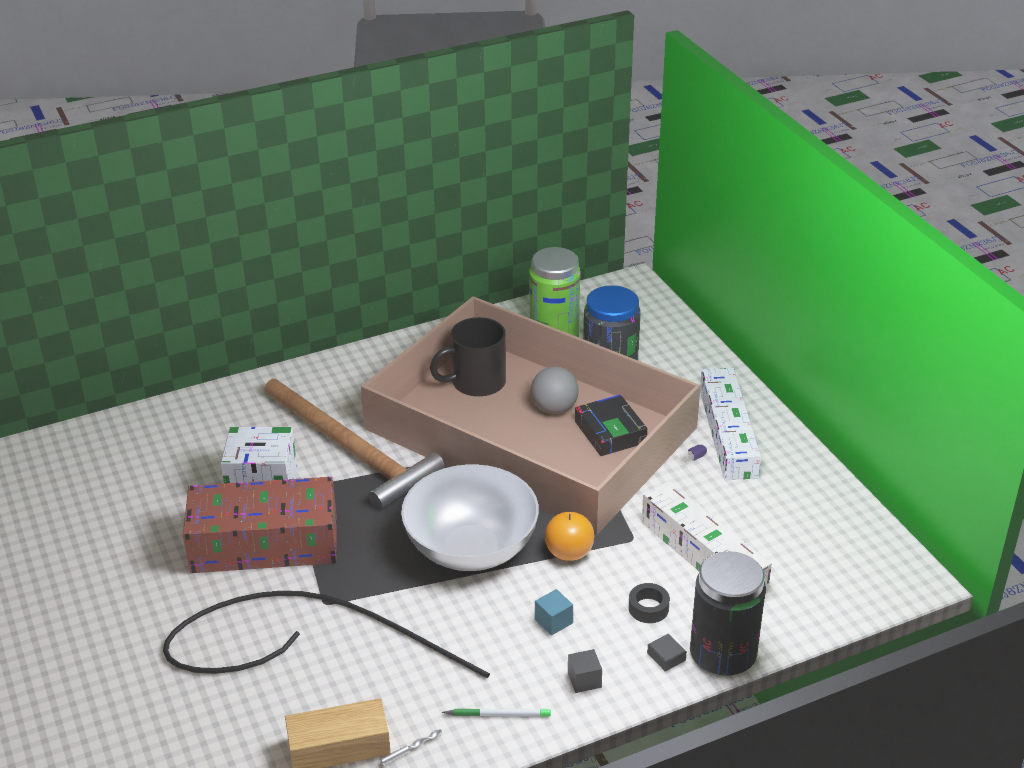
Is the ball @ (554,390)'s width bigger than 0.029m? -> Yes
Which of these two is further from the camera: the ball @ (554,390), the jar @ (727,613)? -> The ball
How long is the jar @ (727,613) physically? -> 0.14m
width of the jar @ (727,613)? -> 0.08m
